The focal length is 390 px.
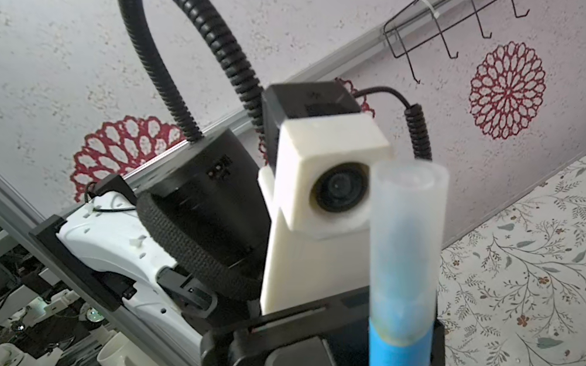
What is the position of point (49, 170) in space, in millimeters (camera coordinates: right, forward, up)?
(-337, 687, 11)

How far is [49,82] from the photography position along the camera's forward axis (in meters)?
0.651

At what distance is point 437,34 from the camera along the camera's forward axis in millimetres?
644

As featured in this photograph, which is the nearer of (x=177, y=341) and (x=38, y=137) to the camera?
(x=38, y=137)

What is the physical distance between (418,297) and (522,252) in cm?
61.8

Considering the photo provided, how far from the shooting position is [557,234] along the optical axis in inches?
22.03

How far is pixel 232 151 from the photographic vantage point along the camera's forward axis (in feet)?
0.732

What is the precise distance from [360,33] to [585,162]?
481mm

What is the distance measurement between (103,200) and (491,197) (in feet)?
2.224

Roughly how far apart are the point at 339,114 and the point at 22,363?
4.377ft

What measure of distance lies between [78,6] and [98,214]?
32.2cm

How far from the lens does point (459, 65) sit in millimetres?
679

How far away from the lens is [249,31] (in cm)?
64.6

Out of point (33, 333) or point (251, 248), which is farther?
point (33, 333)

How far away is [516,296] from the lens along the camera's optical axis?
516 mm

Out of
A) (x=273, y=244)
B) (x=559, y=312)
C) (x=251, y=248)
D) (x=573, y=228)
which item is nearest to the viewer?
(x=273, y=244)

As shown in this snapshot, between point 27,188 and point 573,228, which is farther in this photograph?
point 27,188

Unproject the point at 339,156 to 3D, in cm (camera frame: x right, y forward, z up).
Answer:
(1.4, 11.3, 0.7)

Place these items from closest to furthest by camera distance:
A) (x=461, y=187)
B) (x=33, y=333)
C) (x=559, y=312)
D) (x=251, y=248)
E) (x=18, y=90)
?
(x=251, y=248) → (x=559, y=312) → (x=18, y=90) → (x=461, y=187) → (x=33, y=333)

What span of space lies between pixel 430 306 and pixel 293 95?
0.082 m

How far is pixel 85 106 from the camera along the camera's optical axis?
663 mm

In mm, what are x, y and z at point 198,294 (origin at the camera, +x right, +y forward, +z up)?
(-57, 271, -69)

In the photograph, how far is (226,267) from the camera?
0.214 meters
